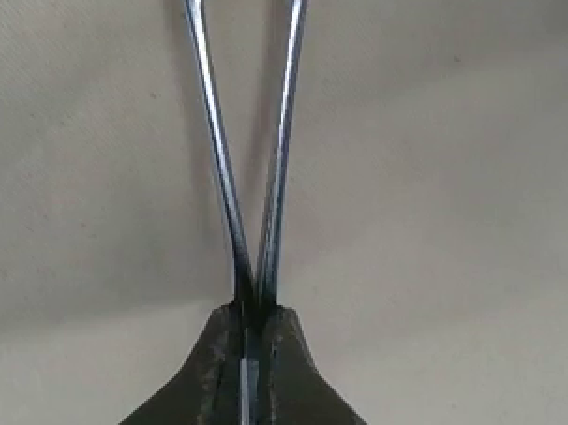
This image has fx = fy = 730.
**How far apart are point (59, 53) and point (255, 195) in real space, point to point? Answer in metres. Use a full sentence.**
As the crow flies, point (59, 53) to point (255, 195) is 0.047 meters.

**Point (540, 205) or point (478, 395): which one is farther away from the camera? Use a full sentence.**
For point (540, 205) versus point (478, 395), the deeper object is point (478, 395).

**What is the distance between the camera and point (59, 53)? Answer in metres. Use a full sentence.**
Point (59, 53) has a depth from the camera of 0.122 meters.

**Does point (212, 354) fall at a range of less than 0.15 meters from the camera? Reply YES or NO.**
YES

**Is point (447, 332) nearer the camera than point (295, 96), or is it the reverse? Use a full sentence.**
Of the two, point (447, 332) and point (295, 96), the one nearest the camera is point (295, 96).

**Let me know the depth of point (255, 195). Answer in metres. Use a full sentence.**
Relative to the camera, point (255, 195) sits at a depth of 0.148 meters.

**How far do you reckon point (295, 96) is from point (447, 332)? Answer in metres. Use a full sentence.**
The real-world distance between point (295, 96) and point (447, 332) is approximately 0.082 meters.

